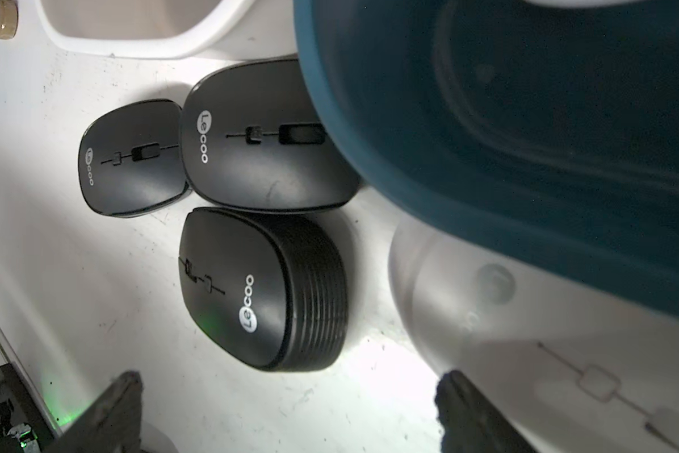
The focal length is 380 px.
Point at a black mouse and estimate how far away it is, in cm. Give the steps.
Pixel: (265, 161)
Edge pixels: (254, 62), (277, 210)
Size in pixels = sqrt((277 - 254)^2 + (210 - 62)^2) = 150 px
Real size ≈ 5.6 cm
Depth = focal length * real size / size in pixels = 380 * 5.6 / 150 = 14.2 cm
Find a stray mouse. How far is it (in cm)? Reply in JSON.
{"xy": [133, 181], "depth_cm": 20.7}
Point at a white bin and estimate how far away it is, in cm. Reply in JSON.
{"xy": [133, 0], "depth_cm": 20.9}
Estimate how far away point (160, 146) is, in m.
0.20
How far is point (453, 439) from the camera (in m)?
0.09
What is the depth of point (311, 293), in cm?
13.9
